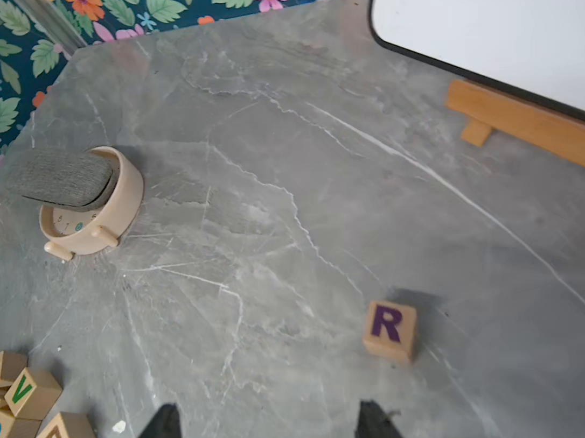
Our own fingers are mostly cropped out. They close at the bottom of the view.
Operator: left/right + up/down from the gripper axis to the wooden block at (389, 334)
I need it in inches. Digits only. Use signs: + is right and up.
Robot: [3.3, -3.1]
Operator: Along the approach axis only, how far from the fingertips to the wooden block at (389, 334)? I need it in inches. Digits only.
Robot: 4.5
